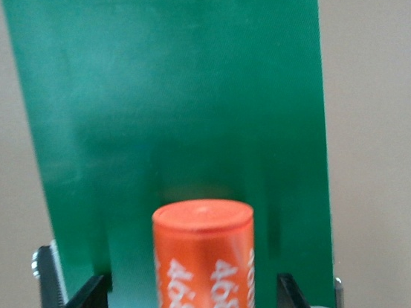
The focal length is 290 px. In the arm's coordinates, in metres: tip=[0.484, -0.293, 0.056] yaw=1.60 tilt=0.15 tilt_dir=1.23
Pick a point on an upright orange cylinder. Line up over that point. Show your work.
Upright orange cylinder: at (203, 270)
Going straight down, the gripper lands at: (194, 280)
Gap right in the image: about 0.002 m
Gap up in the image: about 0.029 m
Image right, in the arm's axes = (cos(yaw), sin(yaw)) = (cos(1.60), sin(1.60)) = (-0.029, 1.000)
Image up, in the arm's axes = (-sin(yaw), cos(yaw)) = (-1.000, -0.029)
Move = gap right * image right + gap up * image up = 0.002 * (-0.029, 1.000) + 0.029 * (-1.000, -0.029) = (-0.029, 0.001) m
Goal = tip + move = (0.484, -0.293) + (-0.029, 0.001) = (0.455, -0.292) m
Length of the move = sqrt((-0.029)^2 + 0.001^2) = 0.029 m
Lined up before the move (within 0.02 m)? 0.029 >= 0.02, so no
